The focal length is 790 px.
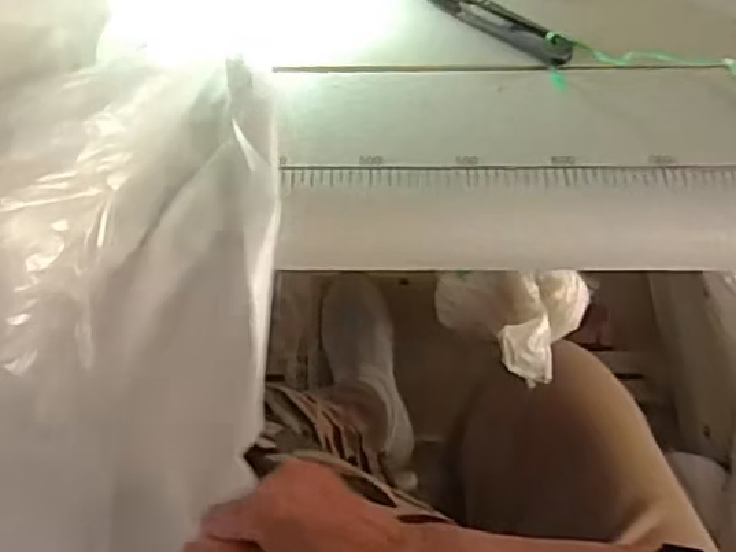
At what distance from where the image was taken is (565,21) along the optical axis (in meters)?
0.45

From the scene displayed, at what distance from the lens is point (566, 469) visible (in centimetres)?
55.3

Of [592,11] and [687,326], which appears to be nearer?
[592,11]

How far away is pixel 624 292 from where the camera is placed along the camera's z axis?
1.06 metres

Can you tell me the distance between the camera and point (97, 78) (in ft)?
1.22

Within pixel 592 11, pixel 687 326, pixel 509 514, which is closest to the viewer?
pixel 592 11

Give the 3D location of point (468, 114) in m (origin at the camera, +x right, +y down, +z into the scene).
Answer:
(0.053, -0.089, 0.421)

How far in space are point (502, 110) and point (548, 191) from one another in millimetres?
51

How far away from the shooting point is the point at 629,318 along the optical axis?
1059 mm

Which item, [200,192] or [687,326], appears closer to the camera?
[200,192]

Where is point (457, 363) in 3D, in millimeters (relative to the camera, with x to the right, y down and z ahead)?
(102, 97, 953)

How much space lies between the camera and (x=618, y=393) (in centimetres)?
58.2

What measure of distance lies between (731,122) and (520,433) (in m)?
0.26

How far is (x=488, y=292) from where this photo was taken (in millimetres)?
589

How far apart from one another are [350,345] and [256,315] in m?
0.54

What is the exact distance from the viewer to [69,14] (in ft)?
1.26

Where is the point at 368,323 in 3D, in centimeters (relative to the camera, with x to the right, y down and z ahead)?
(-0.2, 5.1, 93.1)

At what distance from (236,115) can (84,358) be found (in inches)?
5.56

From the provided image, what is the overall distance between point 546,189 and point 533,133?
31 mm

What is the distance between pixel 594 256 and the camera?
416 mm

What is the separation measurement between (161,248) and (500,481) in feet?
1.03

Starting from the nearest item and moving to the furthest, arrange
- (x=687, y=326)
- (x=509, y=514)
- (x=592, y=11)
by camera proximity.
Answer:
(x=592, y=11)
(x=509, y=514)
(x=687, y=326)
